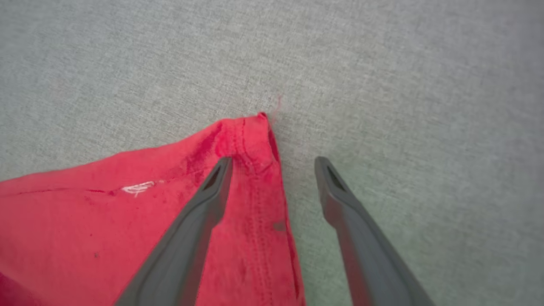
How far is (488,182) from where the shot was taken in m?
0.109

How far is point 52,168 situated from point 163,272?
136 mm

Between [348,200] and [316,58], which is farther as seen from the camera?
[316,58]

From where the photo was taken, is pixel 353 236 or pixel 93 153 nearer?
pixel 353 236

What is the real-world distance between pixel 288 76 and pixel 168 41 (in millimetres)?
82

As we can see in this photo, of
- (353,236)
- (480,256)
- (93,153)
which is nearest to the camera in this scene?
(353,236)

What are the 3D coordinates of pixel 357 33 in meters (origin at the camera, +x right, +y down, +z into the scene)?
(0.053, -0.072, 0.125)

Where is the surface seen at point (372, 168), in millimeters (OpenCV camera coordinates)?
(56, 10, 114)

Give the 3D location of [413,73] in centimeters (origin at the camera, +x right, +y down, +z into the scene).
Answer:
(8.4, -4.5, 12.0)

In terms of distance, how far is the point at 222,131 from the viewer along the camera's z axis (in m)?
0.113

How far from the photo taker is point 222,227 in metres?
0.112

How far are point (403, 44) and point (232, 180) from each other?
0.423 feet

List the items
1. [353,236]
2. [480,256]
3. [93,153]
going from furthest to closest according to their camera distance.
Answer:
1. [93,153]
2. [480,256]
3. [353,236]

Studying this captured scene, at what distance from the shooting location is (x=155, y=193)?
119 millimetres

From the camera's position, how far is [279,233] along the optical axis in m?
0.111

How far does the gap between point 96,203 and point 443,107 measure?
0.212 m

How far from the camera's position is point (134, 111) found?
0.419ft

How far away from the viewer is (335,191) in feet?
0.271

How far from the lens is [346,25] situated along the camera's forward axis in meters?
0.127

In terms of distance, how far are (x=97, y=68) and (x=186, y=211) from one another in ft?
0.427

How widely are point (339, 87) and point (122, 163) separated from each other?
0.136 meters

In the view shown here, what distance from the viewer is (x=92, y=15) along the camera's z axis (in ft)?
0.463

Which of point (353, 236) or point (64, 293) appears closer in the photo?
point (353, 236)
